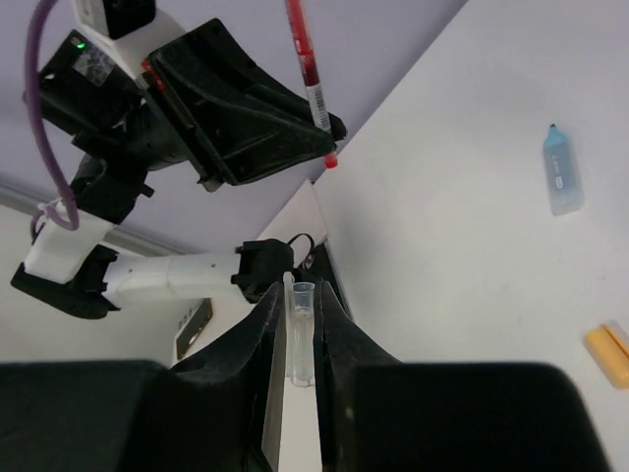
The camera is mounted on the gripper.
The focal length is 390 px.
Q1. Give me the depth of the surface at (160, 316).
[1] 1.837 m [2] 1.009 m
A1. 2

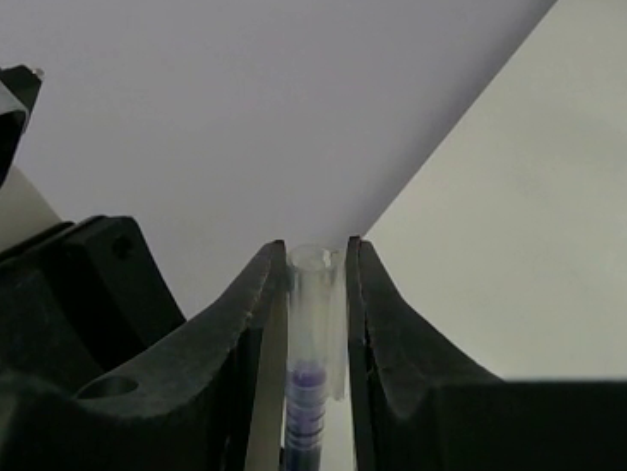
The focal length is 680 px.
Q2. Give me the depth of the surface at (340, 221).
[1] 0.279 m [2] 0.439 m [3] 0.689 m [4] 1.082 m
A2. 3

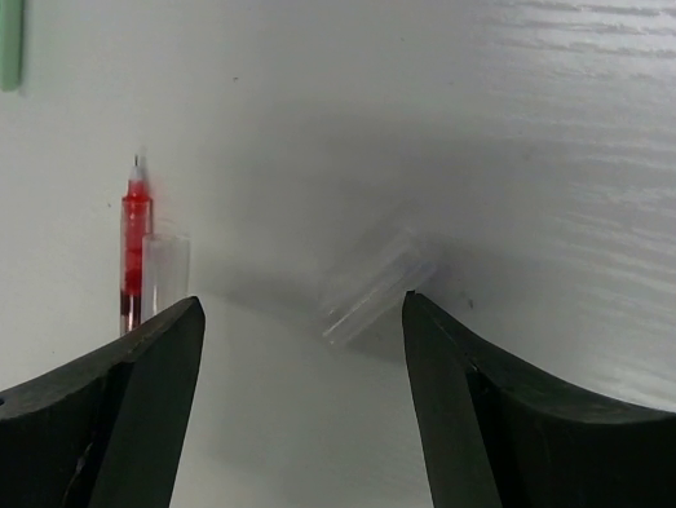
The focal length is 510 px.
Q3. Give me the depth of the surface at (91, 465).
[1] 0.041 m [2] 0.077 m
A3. 2

